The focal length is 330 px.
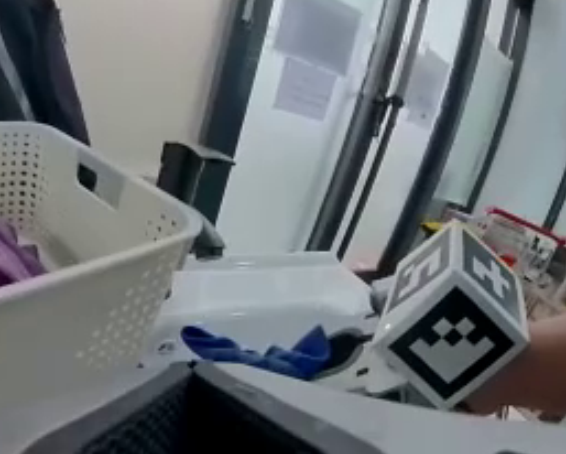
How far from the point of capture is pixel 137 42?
2.929 ft

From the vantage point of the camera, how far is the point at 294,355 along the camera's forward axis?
0.869 ft

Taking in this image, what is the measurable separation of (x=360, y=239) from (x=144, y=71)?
1.569 metres

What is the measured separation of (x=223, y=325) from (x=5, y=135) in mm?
322

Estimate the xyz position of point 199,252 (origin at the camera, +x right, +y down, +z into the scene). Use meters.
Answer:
(-0.065, 0.021, 0.259)

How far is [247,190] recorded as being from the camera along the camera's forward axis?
1.417 m

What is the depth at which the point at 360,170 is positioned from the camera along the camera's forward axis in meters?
1.753

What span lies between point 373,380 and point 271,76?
122.4 centimetres

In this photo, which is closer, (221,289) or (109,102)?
(221,289)

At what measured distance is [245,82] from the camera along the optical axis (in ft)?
3.751

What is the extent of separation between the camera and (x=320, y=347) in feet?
0.927

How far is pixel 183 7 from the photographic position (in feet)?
3.049

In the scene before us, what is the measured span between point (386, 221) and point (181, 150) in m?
2.056

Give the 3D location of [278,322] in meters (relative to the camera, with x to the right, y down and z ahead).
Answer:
(-0.003, 0.124, 0.433)

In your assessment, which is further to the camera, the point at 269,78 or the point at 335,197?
the point at 335,197

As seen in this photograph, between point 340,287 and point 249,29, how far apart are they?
3.106 ft

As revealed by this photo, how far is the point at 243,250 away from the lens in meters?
1.574

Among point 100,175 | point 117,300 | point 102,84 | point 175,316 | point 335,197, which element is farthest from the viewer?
point 335,197

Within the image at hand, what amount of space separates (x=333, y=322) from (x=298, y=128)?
110.0 cm

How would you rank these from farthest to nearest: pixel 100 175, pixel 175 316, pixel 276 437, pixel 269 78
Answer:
pixel 269 78 → pixel 175 316 → pixel 100 175 → pixel 276 437

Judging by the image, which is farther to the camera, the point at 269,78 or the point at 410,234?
the point at 410,234

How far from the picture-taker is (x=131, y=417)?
0.067 metres

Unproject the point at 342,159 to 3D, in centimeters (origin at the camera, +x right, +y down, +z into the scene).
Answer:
(30.0, -32.9, 167.7)
